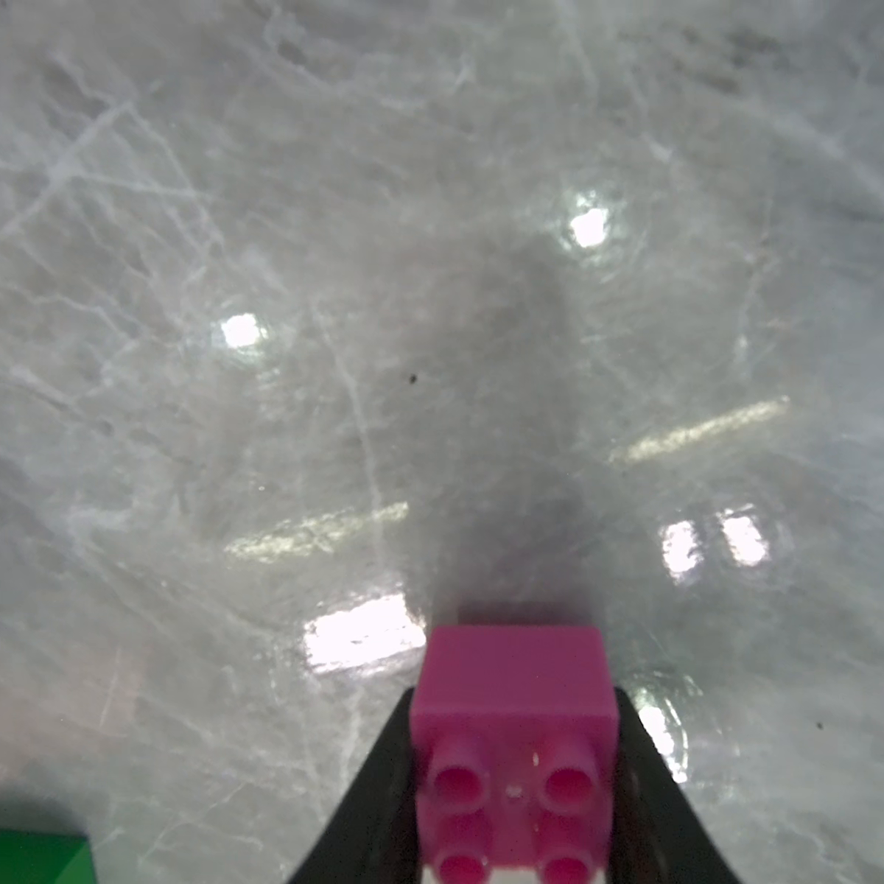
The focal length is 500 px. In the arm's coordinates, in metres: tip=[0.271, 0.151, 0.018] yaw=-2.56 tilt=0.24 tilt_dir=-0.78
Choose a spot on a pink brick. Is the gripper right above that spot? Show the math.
Pink brick: pixel (513, 687)
Where the gripper would land: (519, 714)
Gap right in the picture ≈ 0.000 m
Gap up in the picture ≈ 0.016 m
Picture right, in the arm's axes = (cos(yaw), sin(yaw)) = (cos(-2.56), sin(-2.56)) = (-0.836, -0.549)
Picture up, in the arm's axes = (-sin(yaw), cos(yaw)) = (0.549, -0.836)
Move = gap right × picture right + gap up × picture up = 0.000 × (-0.836, -0.549) + 0.016 × (0.549, -0.836) = (0.009, -0.013) m
New position = tip + move = (0.271, 0.151) + (0.009, -0.013) = (0.280, 0.138) m
Length of the move = √(0.009² + (-0.013)²) = 0.016 m
Lined up (within 0.02 m)? 0.016 < 0.02, so yes
